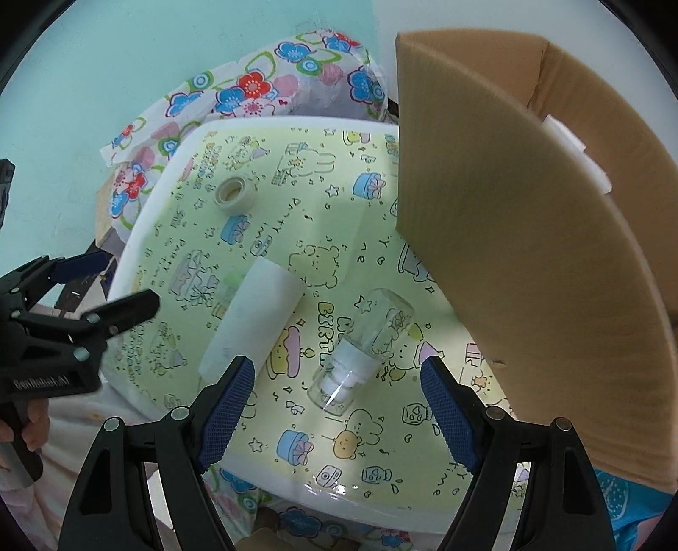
> Going by depth from the camera, is the point at (x=199, y=213) the nearer one relative to the brown cardboard box located at (x=529, y=254)? Return a boolean.
False
> If you measured from the camera, would the point at (x=456, y=213) or the point at (x=387, y=169) be closer?
The point at (x=456, y=213).
> The point at (x=295, y=416) is how far from the camera in inches?
7.6 in.
> What's the camera's distance to the point at (x=284, y=90) in inches?
14.0 in.
> Would the point at (x=408, y=195) be farther from the viewpoint than the point at (x=482, y=138)? Return a boolean.
True
> how far between the point at (x=295, y=416) and the brown cardboard box located at (x=529, y=254)
Answer in inches.
7.8 in.
> How far apart are the point at (x=408, y=195) and the point at (x=284, y=90) in real space, point to point in inches?
14.8 in.
